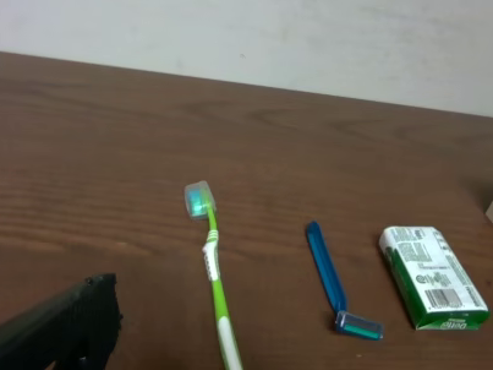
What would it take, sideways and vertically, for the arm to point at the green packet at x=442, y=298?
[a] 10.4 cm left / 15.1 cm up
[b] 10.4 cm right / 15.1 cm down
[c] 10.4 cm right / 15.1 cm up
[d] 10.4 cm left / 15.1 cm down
b
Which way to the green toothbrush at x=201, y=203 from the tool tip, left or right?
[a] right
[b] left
b
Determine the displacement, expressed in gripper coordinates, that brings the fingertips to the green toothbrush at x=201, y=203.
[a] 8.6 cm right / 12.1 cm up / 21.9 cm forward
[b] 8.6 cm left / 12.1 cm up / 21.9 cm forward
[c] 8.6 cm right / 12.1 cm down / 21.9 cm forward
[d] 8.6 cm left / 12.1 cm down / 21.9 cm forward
d
